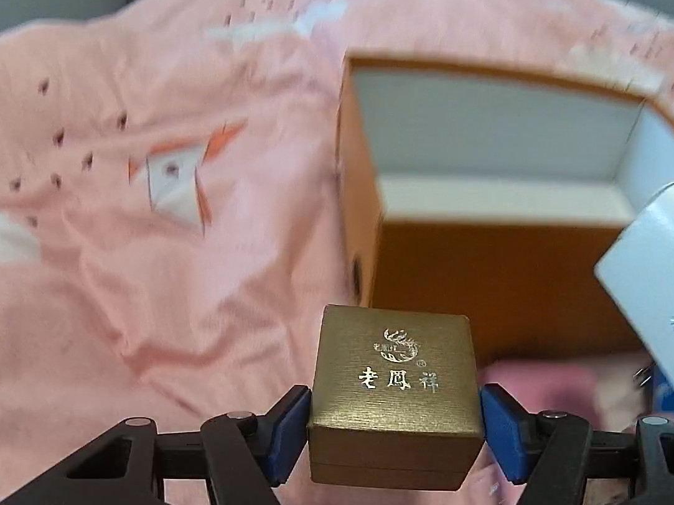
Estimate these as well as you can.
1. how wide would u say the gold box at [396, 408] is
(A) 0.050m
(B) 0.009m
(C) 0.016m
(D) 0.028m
A
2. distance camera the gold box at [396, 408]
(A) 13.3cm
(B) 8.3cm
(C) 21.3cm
A
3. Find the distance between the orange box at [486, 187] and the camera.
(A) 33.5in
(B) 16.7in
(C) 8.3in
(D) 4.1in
B
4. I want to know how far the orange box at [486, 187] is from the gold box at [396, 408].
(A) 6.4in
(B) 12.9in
B
